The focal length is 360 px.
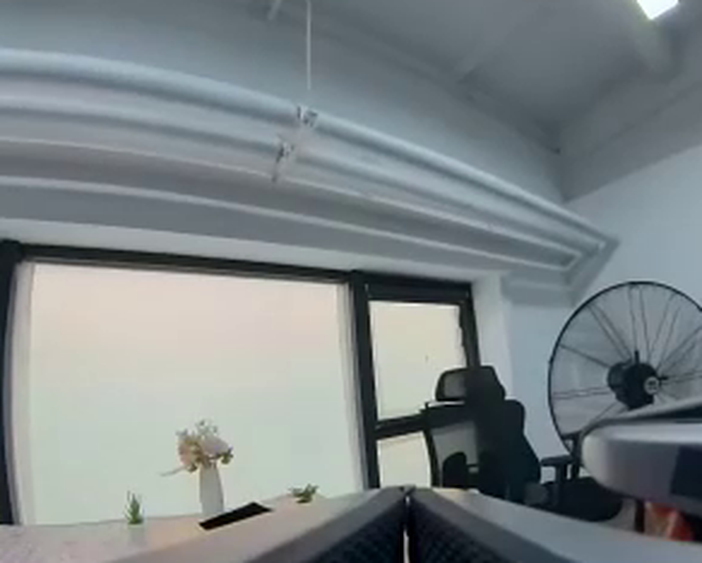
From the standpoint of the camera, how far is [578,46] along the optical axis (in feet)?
6.986

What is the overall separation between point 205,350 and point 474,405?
52.63 inches

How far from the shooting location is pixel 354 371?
6.323 ft

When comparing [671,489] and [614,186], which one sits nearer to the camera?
[671,489]

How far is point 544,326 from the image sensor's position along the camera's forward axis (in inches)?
96.79

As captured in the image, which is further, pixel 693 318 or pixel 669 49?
pixel 669 49

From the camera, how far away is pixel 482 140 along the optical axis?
249.9cm

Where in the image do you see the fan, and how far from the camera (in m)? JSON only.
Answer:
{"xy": [635, 357], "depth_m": 1.113}

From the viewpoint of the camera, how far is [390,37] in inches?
87.09

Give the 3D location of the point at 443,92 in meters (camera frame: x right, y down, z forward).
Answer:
(0.636, -1.383, 2.435)

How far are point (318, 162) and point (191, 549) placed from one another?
4.833 ft

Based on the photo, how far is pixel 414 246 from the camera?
2004mm

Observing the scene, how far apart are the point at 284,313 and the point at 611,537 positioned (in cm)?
190.1

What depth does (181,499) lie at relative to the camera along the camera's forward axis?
1427 millimetres

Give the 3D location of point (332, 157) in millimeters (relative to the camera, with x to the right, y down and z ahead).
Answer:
(-79, -501, 1450)

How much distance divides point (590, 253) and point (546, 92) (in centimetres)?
141.9

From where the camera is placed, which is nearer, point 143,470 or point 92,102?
point 92,102

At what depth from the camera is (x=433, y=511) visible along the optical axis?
0.284 feet
